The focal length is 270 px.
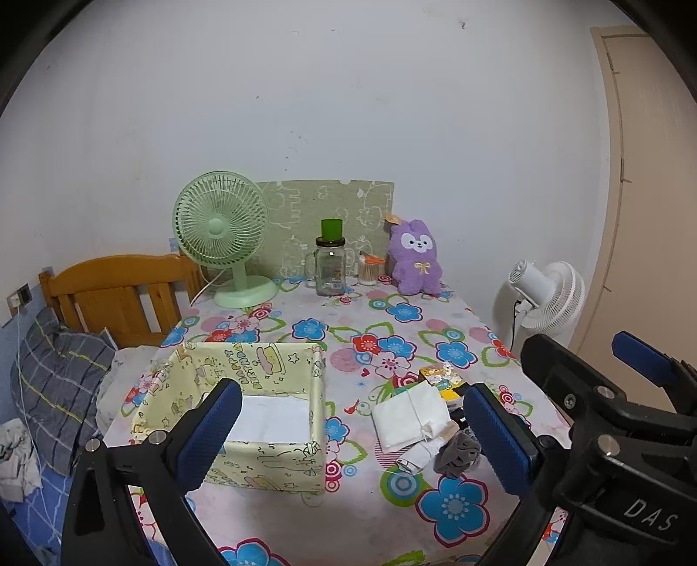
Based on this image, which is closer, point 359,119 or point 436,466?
point 436,466

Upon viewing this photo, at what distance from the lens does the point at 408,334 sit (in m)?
0.524

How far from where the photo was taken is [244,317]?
0.571m

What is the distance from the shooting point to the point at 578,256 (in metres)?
0.882

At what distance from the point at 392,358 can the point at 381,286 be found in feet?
1.035

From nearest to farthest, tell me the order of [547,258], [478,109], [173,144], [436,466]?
[436,466] < [173,144] < [478,109] < [547,258]

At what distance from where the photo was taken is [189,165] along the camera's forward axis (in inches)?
23.29

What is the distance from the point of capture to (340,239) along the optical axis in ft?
2.076

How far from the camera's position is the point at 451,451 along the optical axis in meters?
0.242

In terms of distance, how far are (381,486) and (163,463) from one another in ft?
0.866

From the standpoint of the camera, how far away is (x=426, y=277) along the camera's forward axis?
677 mm

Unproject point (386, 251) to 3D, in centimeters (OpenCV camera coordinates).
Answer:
(10.7, -15.8, 79.4)

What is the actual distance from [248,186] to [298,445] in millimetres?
474

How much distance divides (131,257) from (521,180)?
52.37 inches

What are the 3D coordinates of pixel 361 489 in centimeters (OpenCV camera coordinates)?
(1.1, 20.3, 24.4)

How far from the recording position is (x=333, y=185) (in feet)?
2.253

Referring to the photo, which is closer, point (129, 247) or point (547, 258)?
point (129, 247)

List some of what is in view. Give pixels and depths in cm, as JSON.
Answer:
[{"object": "counter", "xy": [349, 514], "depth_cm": 21.5}]
